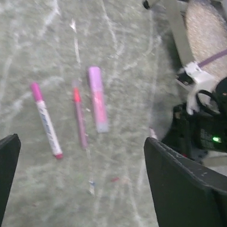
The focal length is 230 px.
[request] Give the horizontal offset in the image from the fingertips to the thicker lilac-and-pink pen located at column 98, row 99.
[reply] right 1.6cm
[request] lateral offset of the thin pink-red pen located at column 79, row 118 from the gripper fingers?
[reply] left 1.5cm
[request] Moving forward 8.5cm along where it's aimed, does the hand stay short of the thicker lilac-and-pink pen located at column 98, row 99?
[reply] yep
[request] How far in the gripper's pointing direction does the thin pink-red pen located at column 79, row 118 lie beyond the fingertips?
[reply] about 16.1cm
